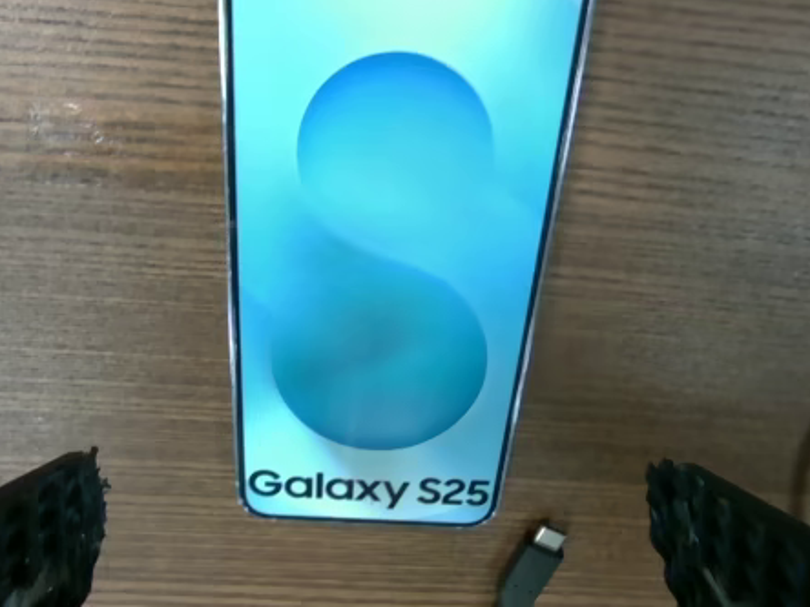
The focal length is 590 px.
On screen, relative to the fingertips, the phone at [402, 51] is higher.
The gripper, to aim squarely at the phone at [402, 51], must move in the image up.
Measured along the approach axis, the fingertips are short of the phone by 5 cm.
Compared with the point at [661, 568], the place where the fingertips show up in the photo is higher.
